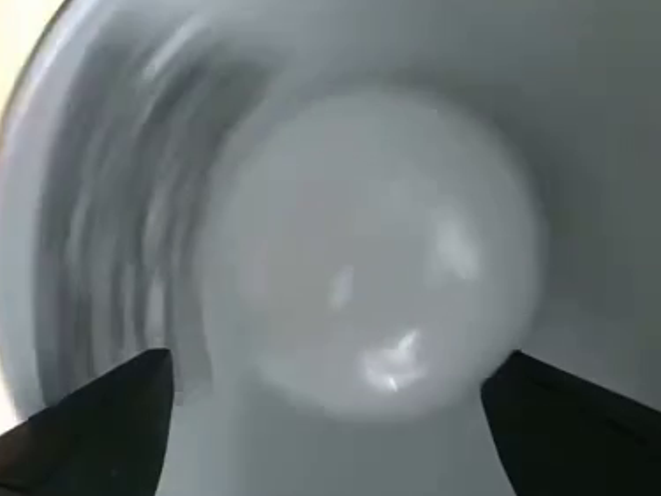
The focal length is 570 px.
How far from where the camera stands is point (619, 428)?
0.242 feet

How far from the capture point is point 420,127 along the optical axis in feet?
0.450

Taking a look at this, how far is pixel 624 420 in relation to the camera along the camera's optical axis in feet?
0.248

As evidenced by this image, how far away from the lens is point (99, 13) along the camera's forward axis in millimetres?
82

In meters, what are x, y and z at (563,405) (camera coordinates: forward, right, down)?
(0.083, 0.033, 0.022)

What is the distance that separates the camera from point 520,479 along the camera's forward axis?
94 millimetres

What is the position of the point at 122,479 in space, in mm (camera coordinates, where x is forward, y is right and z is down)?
(77, -30, 33)

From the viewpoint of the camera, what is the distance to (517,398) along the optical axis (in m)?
0.095

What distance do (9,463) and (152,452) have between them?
0.033 m

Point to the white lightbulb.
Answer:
(374, 255)

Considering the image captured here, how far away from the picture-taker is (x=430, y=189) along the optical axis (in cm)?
14.1

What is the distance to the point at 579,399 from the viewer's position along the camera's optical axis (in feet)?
0.271
